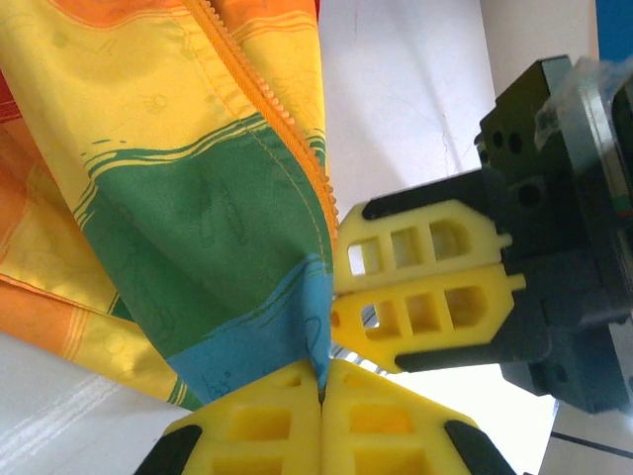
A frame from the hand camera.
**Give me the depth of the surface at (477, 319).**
10.3 cm

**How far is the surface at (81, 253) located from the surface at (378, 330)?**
15.0 cm

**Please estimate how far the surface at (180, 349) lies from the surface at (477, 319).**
9.3 cm

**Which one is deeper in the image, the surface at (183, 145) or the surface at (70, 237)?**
the surface at (70, 237)

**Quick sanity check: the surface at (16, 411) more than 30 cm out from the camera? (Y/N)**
N

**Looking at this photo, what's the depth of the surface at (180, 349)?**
12.8 cm

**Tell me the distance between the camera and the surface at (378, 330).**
11.4 cm

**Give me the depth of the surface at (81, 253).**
18.5 cm

